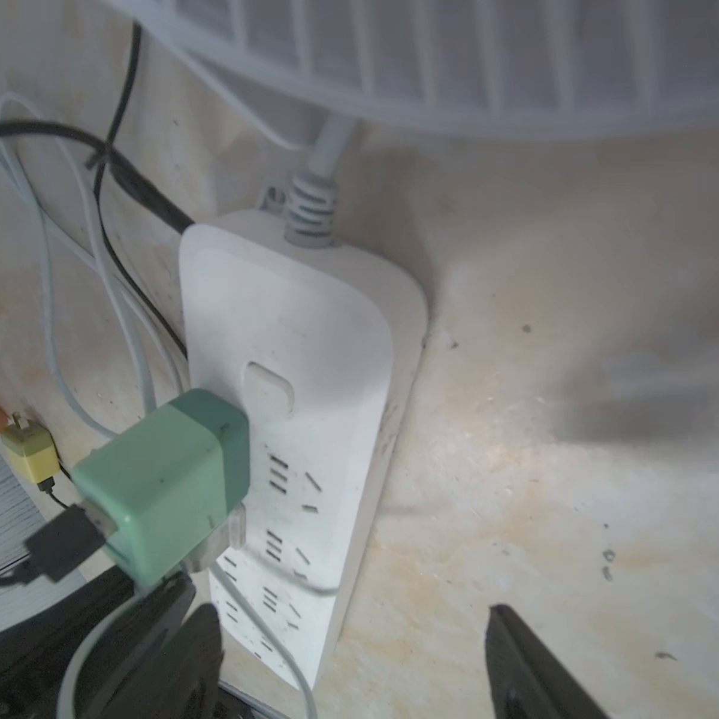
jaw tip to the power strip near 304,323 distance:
6.4 cm
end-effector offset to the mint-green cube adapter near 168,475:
left 5.3 cm / up 1.4 cm / forward 2.6 cm
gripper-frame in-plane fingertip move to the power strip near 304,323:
left 1.4 cm / up 5.3 cm
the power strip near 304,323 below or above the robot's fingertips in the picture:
above
